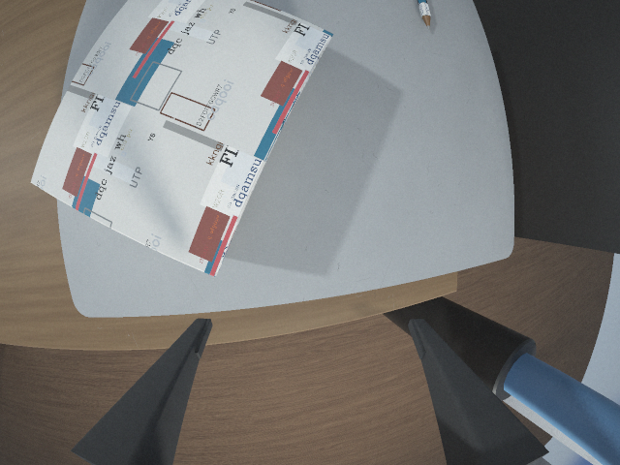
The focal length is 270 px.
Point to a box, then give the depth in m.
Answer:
(178, 120), 0.105 m

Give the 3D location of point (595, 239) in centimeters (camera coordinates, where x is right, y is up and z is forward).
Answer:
(43.6, -1.1, 24.3)

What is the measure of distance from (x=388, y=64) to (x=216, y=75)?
0.137 meters

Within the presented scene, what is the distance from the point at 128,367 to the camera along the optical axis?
85.2 centimetres

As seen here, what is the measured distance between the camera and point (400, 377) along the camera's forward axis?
3.761 feet

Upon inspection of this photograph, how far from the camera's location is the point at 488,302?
4.067 feet

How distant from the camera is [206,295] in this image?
0.162 meters

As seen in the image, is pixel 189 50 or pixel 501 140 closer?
pixel 189 50

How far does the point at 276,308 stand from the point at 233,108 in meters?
0.126

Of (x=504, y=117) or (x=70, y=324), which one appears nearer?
(x=70, y=324)

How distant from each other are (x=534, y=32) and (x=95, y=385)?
182.1cm

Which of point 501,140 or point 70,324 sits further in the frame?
point 501,140

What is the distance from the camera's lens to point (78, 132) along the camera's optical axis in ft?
0.303

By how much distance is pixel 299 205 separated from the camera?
0.558 ft

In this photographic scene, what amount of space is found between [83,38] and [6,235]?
171 mm

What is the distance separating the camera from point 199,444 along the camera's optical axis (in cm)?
95.2

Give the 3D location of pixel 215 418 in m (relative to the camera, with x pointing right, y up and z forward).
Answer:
(-0.427, -0.843, 0.958)

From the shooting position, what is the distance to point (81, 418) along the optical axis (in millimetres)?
795
